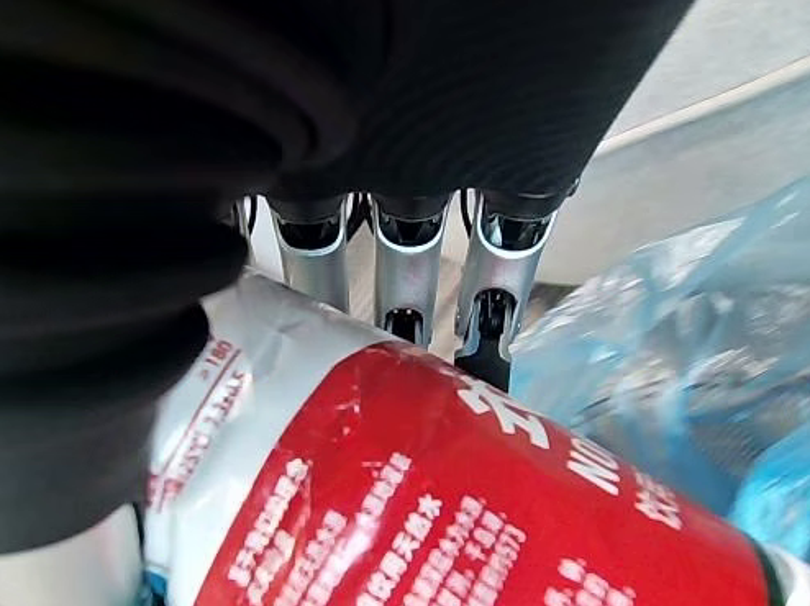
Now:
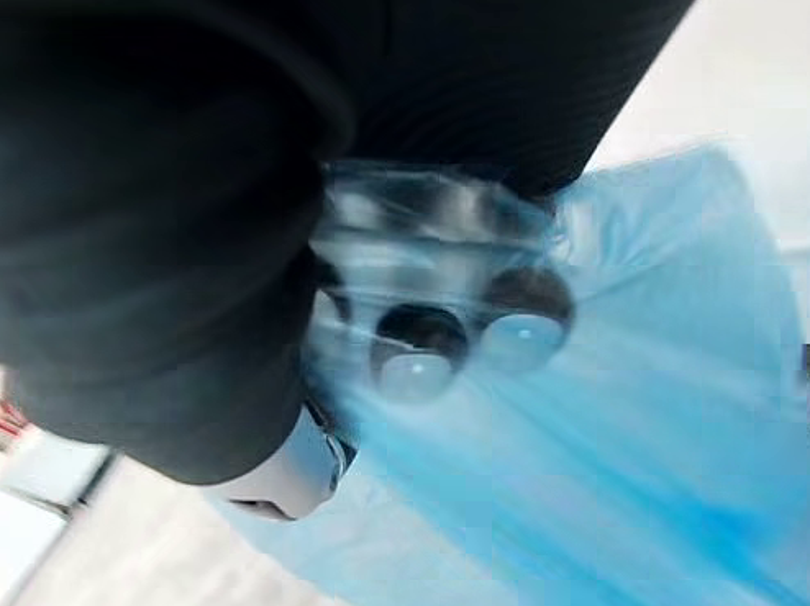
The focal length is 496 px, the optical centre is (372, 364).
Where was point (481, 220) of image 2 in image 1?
moved
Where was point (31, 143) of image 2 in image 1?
on the gripper
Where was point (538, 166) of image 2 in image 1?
on the gripper
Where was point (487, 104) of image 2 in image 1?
on the gripper
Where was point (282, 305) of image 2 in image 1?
on the gripper
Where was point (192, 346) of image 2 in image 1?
on the gripper
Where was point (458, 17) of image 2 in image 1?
on the gripper
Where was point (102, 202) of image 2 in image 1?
on the gripper
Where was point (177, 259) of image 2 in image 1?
on the gripper
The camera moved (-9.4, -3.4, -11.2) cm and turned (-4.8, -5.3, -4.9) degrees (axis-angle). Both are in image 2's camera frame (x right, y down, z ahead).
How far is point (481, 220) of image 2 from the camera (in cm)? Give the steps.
Match in image 1: it moved, so can't triangulate
Depth ≈ 8.7 cm
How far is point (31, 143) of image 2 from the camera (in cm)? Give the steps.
Match in image 1: it moves with the camera, so can't triangulate
Depth ≈ 3.8 cm
